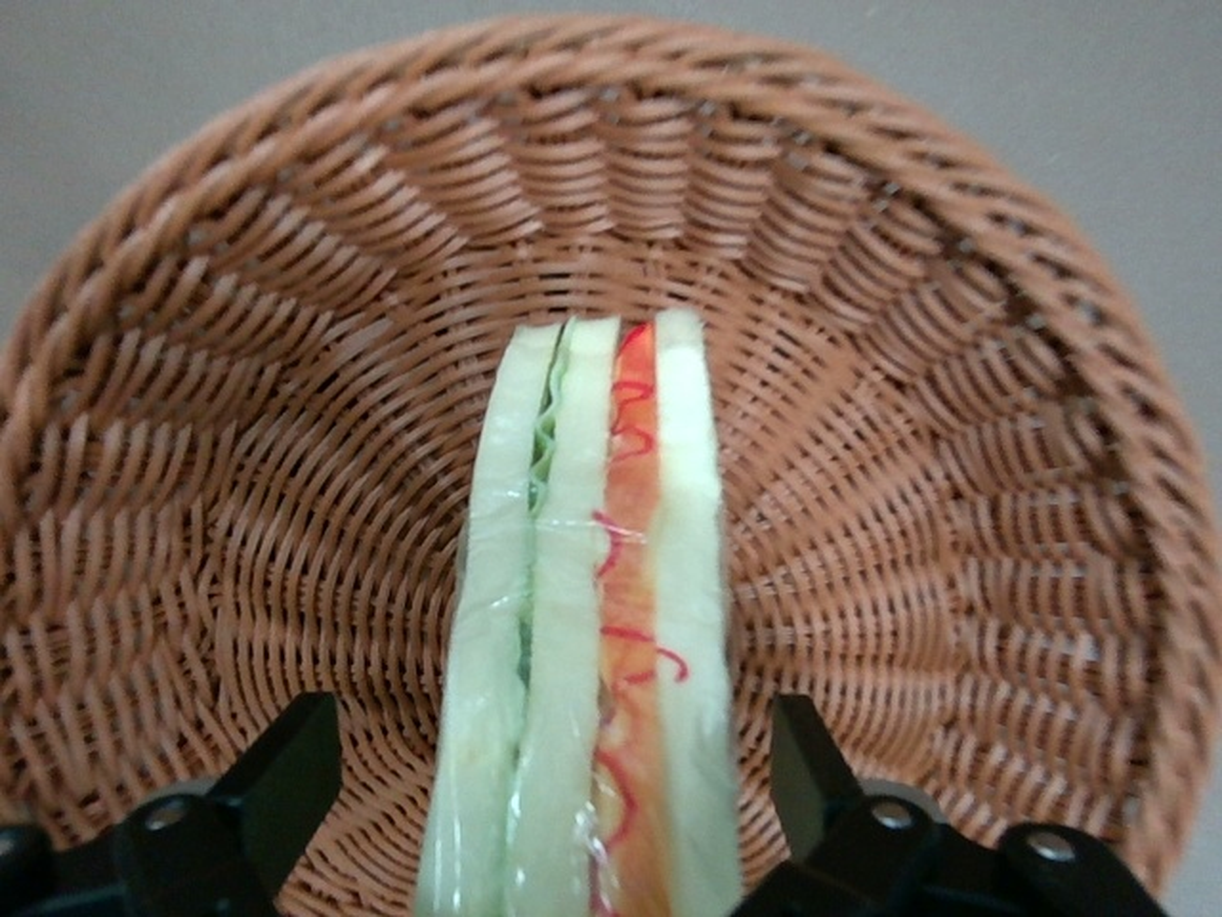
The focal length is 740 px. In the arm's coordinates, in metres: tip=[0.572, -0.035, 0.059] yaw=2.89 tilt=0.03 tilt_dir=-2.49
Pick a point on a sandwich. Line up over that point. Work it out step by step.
Sandwich: at (592, 669)
Where the gripper would land: (561, 705)
Error right in the image ≈ 0.008 m
Error up in the image ≈ 0.023 m
Image right, in the arm's axes = (cos(yaw), sin(yaw)) = (cos(2.89), sin(2.89)) = (-0.969, 0.249)
Image up, in the arm's axes = (-sin(yaw), cos(yaw)) = (-0.249, -0.969)
Move = error right * image right + error up * image up = 0.008 * (-0.969, 0.249) + 0.023 * (-0.249, -0.969) = (-0.013, -0.020) m
Target = tip + move = (0.572, -0.035) + (-0.013, -0.020) = (0.559, -0.055) m
Distance to move = sqrt((-0.013)^2 + (-0.020)^2) = 0.024 m
Lined up before the move (within 0.02 m)? 0.024 >= 0.02, so no
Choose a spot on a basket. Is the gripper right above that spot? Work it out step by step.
Basket: at (917, 287)
Where the gripper would land: (561, 705)
Error right in the image ≈ 0.084 m
Error up in the image ≈ 0.092 m
Image right, in the arm's axes = (cos(yaw), sin(yaw)) = (cos(2.89), sin(2.89)) = (-0.969, 0.249)
Image up, in the arm's axes = (-sin(yaw), cos(yaw)) = (-0.249, -0.969)
Move = error right * image right + error up * image up = 0.084 * (-0.969, 0.249) + 0.092 * (-0.249, -0.969) = (-0.104, -0.068) m
Target = tip + move = (0.572, -0.035) + (-0.104, -0.068) = (0.468, -0.103) m
Distance to move = sqrt((-0.104)^2 + (-0.068)^2) = 0.124 m
Lined up (within 0.02 m)? 0.124 >= 0.02, so no
